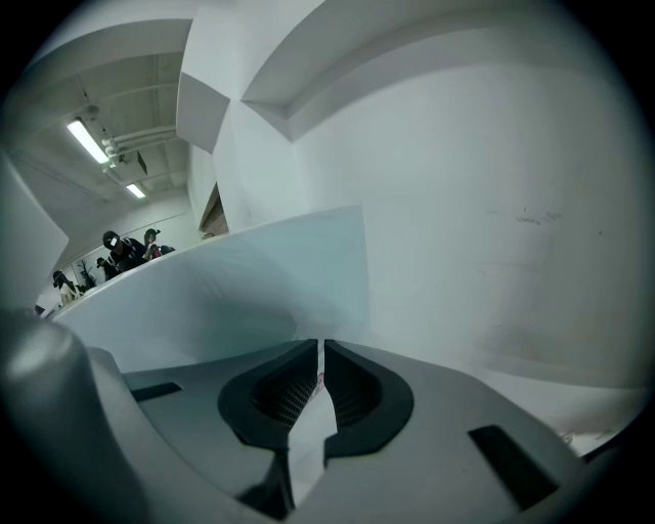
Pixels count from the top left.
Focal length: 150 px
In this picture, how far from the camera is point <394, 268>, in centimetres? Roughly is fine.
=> 37 cm
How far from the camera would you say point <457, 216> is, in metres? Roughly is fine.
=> 0.23 m
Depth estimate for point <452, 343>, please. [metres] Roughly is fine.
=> 0.31 m
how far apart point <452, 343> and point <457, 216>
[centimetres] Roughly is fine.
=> 32 cm
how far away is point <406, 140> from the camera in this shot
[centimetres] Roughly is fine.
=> 24 cm
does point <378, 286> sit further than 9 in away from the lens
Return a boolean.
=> true
